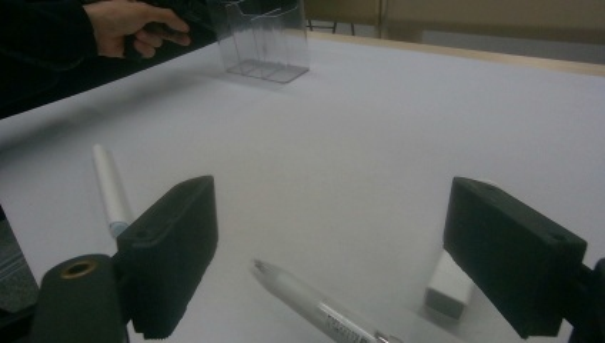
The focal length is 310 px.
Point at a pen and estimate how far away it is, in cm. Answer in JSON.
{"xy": [314, 307], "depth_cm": 17.4}
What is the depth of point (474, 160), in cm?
25.6
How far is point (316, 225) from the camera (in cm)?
22.2
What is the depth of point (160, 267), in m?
0.06
